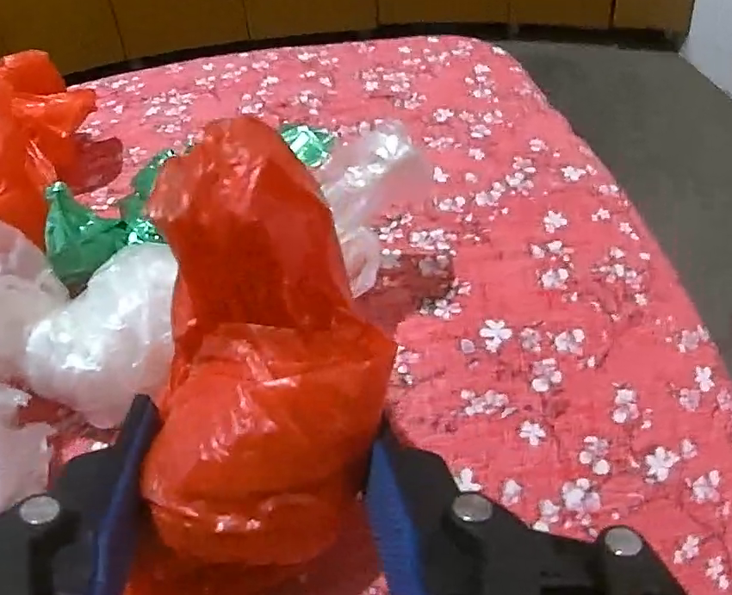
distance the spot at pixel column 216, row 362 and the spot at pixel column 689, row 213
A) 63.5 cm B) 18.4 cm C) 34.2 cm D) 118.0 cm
D
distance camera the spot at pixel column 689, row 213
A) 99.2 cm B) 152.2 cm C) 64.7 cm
A
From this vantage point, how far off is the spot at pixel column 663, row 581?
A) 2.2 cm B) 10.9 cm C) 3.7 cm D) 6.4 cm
D
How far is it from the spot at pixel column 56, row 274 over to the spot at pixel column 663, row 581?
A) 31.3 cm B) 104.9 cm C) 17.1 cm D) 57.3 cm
C
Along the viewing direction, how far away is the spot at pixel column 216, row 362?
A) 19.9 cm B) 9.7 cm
B
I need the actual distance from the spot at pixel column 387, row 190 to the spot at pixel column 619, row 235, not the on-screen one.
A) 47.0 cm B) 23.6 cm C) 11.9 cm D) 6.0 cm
C
